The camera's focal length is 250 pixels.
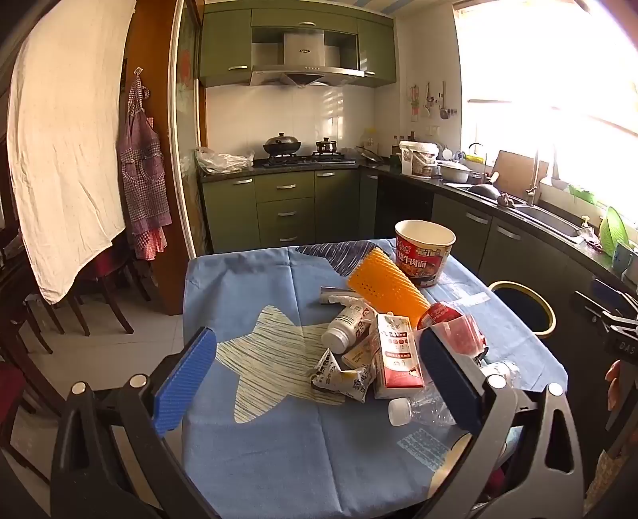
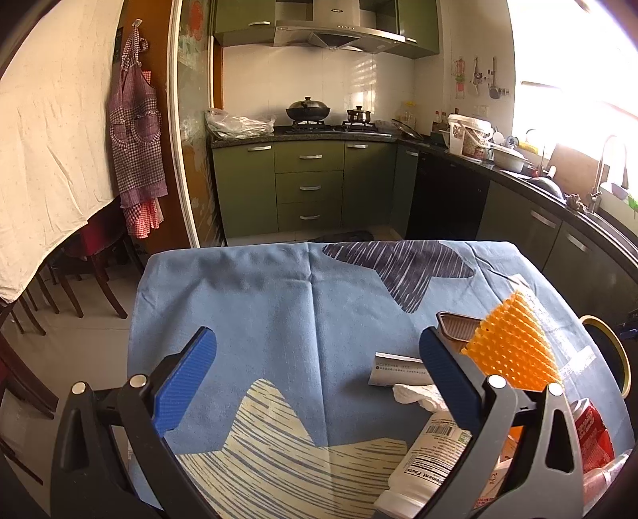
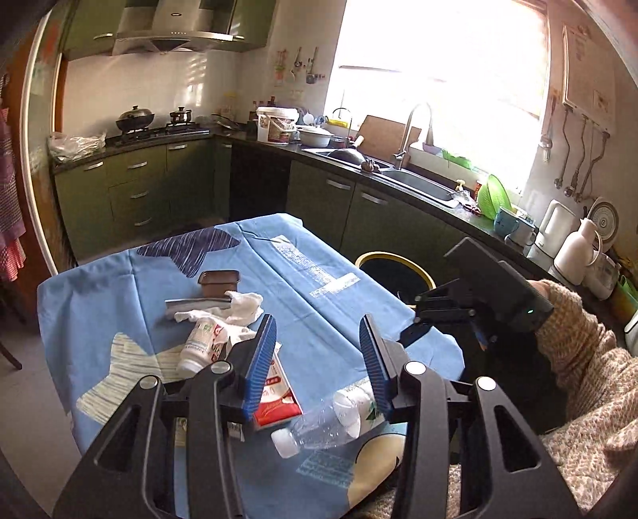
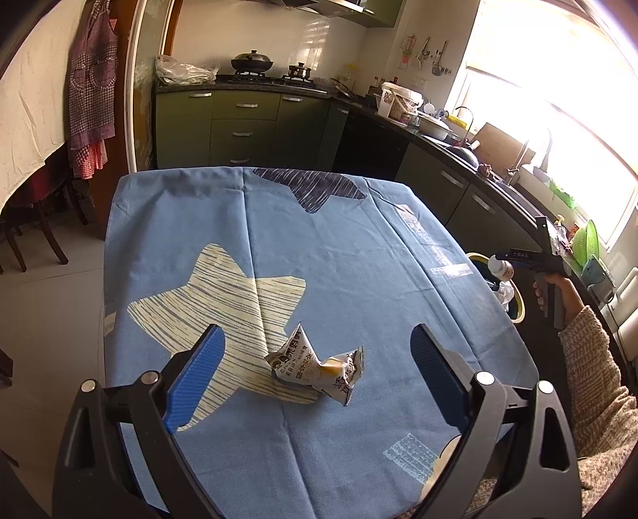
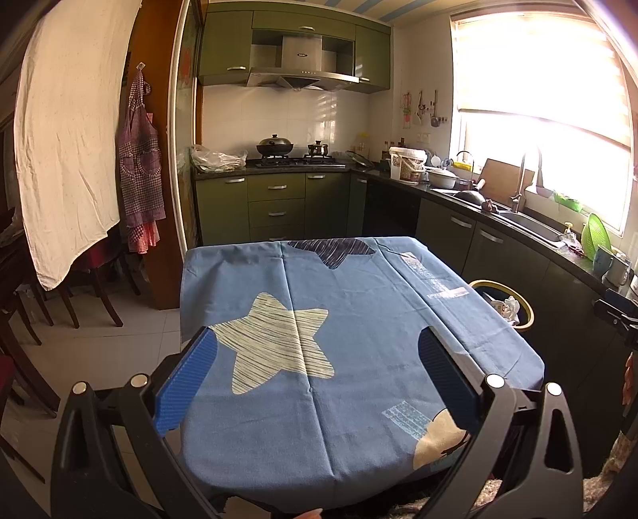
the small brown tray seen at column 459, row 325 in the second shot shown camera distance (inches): 8.7
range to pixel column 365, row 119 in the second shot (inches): 65.0
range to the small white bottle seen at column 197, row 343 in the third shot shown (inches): 10.3
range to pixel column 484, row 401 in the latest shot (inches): 2.3
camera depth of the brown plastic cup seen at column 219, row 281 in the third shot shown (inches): 14.4
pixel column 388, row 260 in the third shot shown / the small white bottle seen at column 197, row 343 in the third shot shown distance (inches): 22.7
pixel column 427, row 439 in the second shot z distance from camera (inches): 4.6
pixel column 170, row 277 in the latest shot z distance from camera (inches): 52.3
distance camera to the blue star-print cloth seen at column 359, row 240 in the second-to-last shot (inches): 15.4
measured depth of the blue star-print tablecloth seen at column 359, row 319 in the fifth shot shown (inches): 16.5
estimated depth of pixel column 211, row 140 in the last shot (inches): 76.7
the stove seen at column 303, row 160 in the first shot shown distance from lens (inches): 75.8
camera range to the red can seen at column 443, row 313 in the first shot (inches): 12.6
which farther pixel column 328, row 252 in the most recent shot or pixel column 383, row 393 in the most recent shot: pixel column 328, row 252 in the most recent shot
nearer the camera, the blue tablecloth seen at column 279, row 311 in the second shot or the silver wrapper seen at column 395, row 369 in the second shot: silver wrapper
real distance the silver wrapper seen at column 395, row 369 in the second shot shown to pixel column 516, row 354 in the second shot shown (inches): 4.0
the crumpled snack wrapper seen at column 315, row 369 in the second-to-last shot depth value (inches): 7.3
